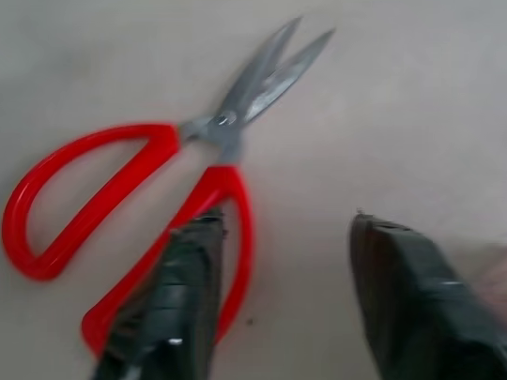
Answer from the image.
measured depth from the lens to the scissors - 16.0 cm.
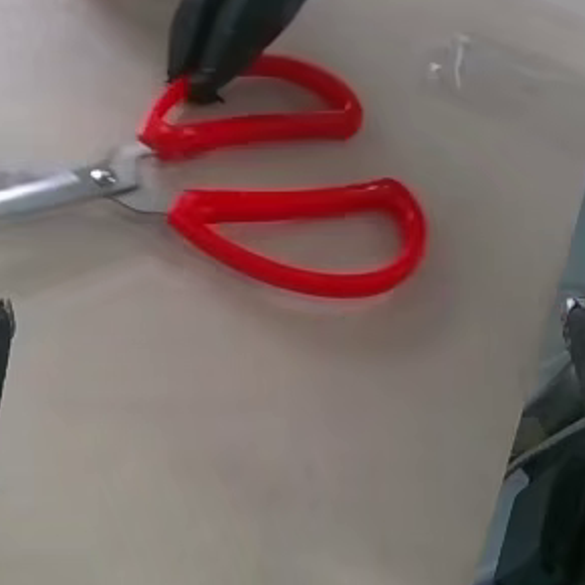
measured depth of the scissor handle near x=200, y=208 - 23.4 cm.
